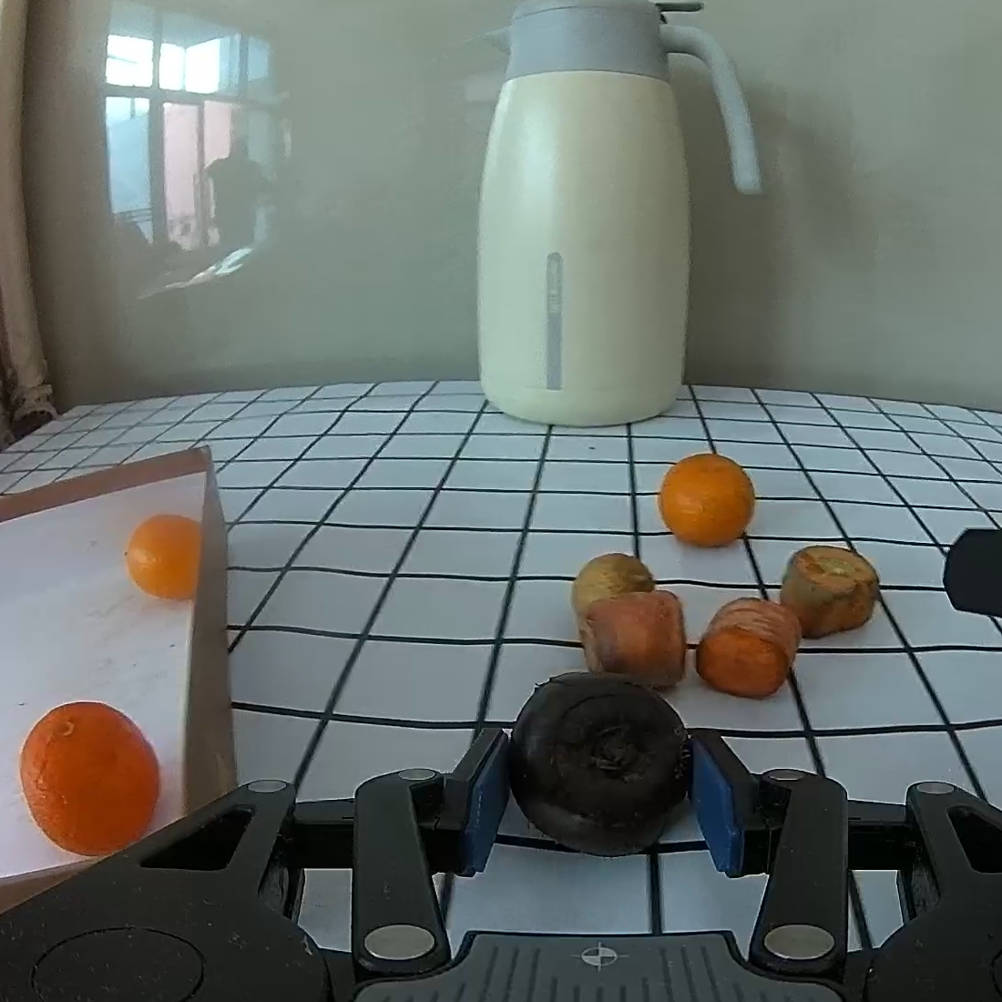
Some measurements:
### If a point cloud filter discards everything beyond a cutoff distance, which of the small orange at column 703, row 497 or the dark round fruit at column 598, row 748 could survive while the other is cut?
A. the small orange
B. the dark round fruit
B. the dark round fruit

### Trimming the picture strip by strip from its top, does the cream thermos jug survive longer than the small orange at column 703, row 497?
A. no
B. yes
A. no

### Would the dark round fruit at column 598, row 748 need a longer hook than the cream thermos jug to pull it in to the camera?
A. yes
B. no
B. no

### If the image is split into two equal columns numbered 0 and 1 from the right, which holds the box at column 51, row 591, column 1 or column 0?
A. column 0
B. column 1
B. column 1

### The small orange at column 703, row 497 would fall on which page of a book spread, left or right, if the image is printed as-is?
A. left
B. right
B. right

